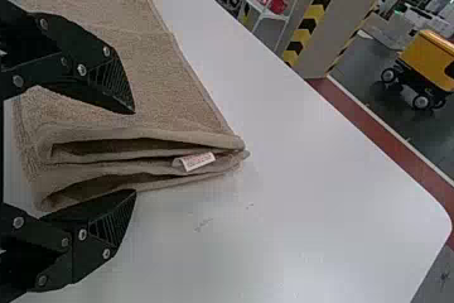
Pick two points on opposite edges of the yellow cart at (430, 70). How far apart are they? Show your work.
True size ≈ 76.1 cm
Edge pixels: (406, 48), (453, 92)
Size in the image = √((453 - 406)² + (92 - 48)²) = 64 px
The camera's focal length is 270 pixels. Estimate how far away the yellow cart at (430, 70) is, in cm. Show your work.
Depth = focal length × true size / size in the image = 270 × 76.1 / 64 = 321.0 cm
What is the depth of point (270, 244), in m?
0.221
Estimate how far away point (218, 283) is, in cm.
18.3
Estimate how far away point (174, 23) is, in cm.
43.9
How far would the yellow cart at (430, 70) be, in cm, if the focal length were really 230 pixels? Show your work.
Depth = focal length × true size / size in the image = 230 × 76.1 / 64 = 273.5 cm
